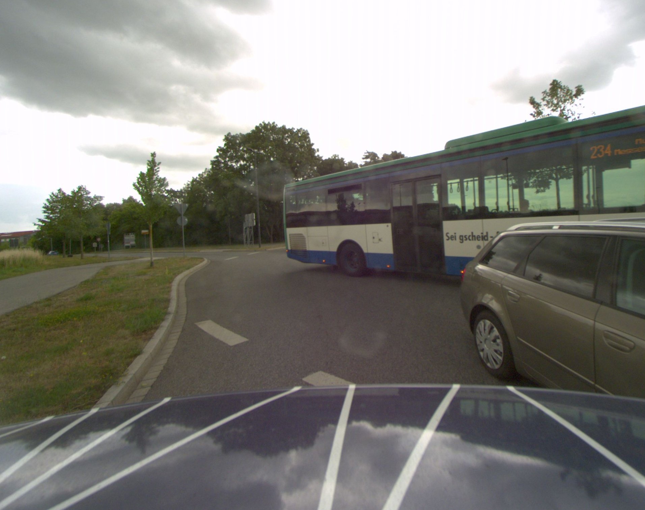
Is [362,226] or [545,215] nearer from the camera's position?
[545,215]

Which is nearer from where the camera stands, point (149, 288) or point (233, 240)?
point (149, 288)

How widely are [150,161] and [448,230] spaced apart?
46.3ft

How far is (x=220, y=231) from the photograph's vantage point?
50.1 m

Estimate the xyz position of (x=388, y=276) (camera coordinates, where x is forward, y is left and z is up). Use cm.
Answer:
(894, -197, -62)

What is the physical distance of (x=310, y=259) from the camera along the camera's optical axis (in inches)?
392

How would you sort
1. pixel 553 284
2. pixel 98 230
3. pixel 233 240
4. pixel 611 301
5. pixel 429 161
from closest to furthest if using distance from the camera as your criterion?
pixel 611 301
pixel 553 284
pixel 429 161
pixel 98 230
pixel 233 240

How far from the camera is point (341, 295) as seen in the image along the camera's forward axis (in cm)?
720

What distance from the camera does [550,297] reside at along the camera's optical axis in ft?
8.09

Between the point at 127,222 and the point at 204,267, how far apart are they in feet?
212

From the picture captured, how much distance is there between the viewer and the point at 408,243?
6.90 m

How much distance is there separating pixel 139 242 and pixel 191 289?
61.6 metres

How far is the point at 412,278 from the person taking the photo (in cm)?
828

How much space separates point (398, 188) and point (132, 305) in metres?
6.56

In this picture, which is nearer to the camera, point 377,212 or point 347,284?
point 377,212

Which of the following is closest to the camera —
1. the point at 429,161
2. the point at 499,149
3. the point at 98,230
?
the point at 499,149

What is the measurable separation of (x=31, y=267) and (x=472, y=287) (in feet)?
83.4

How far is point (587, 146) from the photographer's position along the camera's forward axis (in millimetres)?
4132

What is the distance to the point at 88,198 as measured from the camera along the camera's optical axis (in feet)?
90.5

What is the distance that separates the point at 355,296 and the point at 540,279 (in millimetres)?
4718

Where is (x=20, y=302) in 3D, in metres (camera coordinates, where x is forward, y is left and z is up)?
(9.06, 7.83, -1.19)

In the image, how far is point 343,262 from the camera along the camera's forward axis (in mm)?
8811

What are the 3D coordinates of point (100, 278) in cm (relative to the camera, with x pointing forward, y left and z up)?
(1303, 851, -86)
